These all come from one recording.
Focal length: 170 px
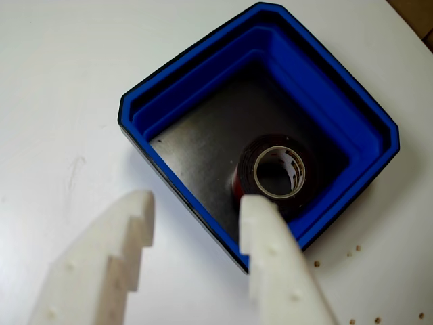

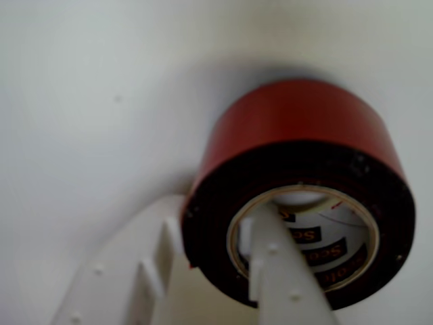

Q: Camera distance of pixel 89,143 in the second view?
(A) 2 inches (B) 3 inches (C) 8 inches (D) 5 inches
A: (D) 5 inches
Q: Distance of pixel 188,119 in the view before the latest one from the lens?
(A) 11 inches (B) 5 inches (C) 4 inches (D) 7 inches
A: (A) 11 inches
